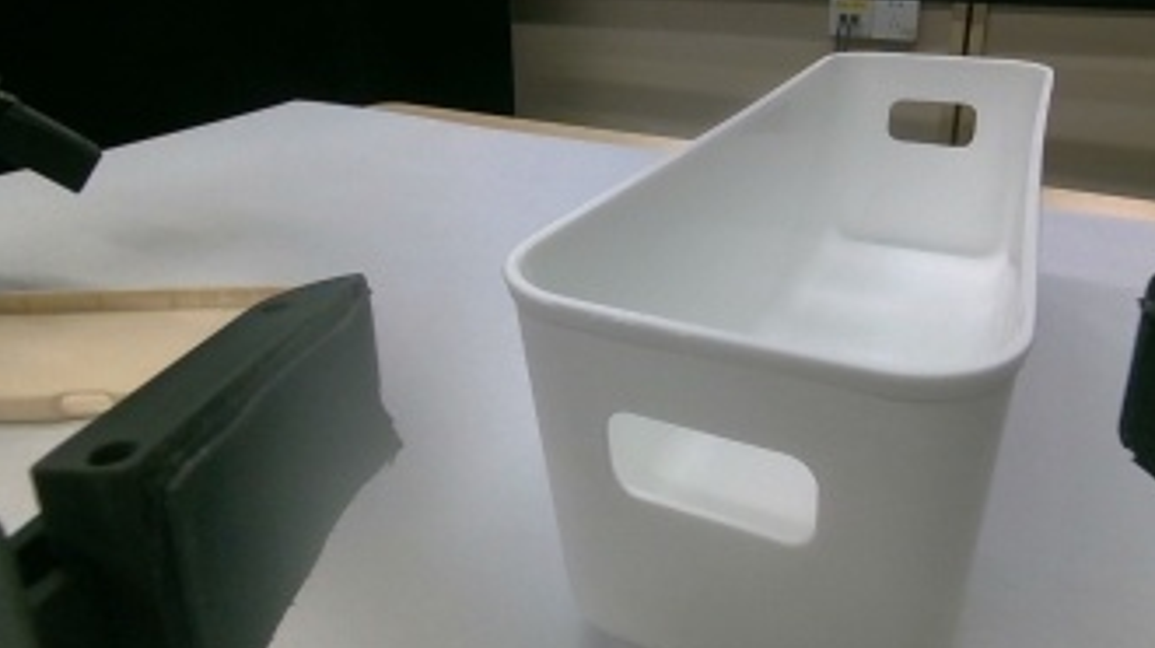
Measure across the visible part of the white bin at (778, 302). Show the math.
Actual span ≈ 8.7 cm
Edge pixels: (525, 339), (1013, 375)
Span in the image = sqrt((1013 - 525)^2 + (375 - 339)^2) = 489 px
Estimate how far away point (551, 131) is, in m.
0.680
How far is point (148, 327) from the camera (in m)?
0.331
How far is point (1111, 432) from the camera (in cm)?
25.1
